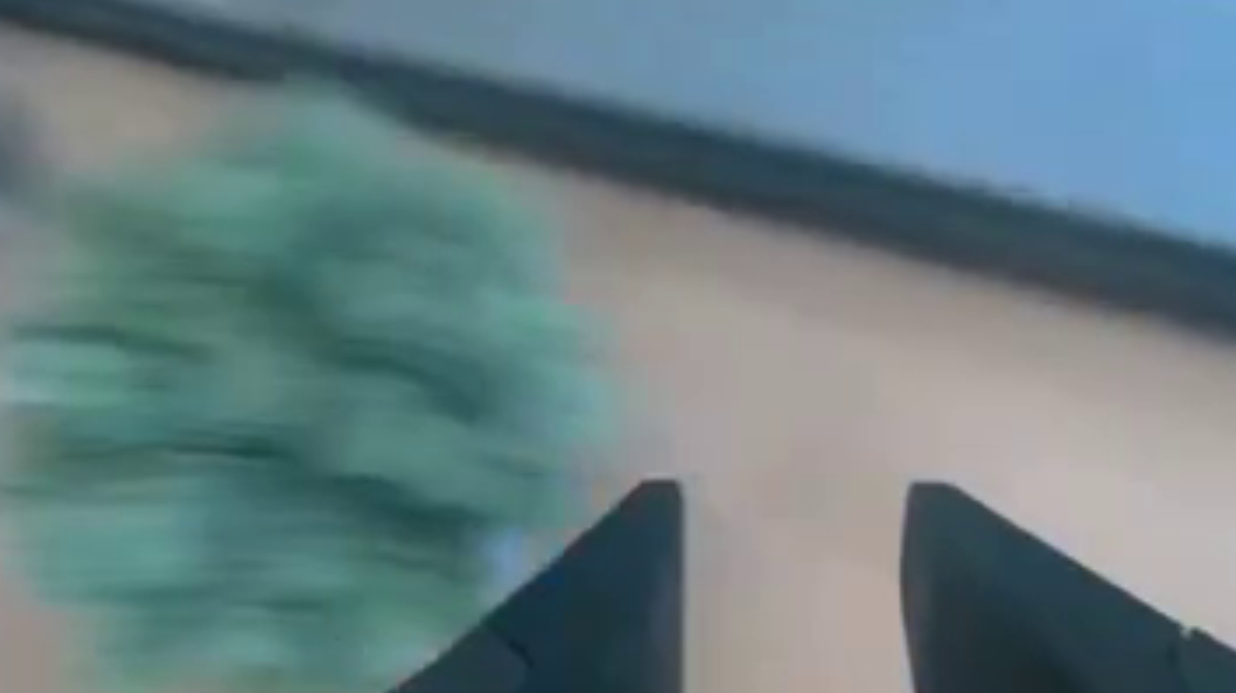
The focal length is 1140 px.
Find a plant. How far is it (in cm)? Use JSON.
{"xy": [299, 390], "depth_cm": 21.5}
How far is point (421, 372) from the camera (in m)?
0.223
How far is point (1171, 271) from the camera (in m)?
0.342
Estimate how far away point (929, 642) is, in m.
0.096
